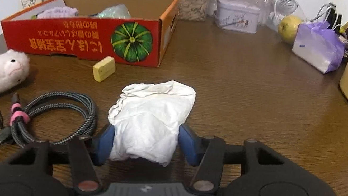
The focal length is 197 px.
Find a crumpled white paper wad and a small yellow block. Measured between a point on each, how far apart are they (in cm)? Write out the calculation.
Crumpled white paper wad: at (153, 119), depth ≈ 13.3 cm
Small yellow block: at (104, 67), depth ≈ 24.6 cm
Offset in the image plane ≈ 7.3 cm
Depth offset = 24.6 − 13.3 = 11.3 cm
Straight-line distance = √(offset in the image plane² + depth offset²) = √(7.3² + 11.3²) = 13.5 cm
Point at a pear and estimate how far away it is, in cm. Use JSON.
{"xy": [289, 28], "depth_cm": 35.0}
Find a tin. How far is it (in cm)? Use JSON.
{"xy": [237, 19], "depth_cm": 41.3}
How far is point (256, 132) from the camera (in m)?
0.17
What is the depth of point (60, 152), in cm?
8.5
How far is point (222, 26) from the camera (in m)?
0.43
